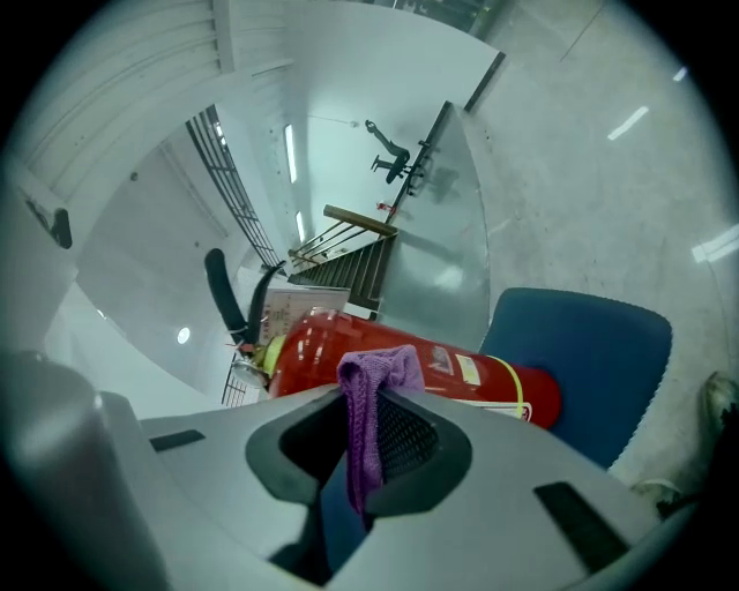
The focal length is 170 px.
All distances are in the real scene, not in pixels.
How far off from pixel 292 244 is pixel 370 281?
2854 mm

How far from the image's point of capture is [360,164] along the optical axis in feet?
8.817

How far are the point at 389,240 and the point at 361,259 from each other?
59.3cm

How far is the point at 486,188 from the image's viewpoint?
76.9 cm

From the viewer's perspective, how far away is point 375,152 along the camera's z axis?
7.975 feet

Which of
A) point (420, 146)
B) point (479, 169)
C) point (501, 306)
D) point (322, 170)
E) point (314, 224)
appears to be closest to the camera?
point (501, 306)

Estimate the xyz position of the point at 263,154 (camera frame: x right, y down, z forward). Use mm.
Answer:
(-1508, -2115, 1905)

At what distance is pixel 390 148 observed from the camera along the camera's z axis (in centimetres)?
200.2

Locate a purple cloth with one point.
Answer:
[363, 402]

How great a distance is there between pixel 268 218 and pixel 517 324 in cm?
381.6

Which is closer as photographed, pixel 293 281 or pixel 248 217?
pixel 293 281

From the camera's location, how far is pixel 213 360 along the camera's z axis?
14.244ft

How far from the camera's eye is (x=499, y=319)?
1.124ft

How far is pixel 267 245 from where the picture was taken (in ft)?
13.799

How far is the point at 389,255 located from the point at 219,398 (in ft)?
20.956

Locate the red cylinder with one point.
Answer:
(463, 371)

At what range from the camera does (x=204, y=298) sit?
432.6 cm

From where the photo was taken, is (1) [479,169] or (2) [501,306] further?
(1) [479,169]

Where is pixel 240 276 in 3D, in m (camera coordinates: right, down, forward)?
(-1.788, -0.312, 2.160)
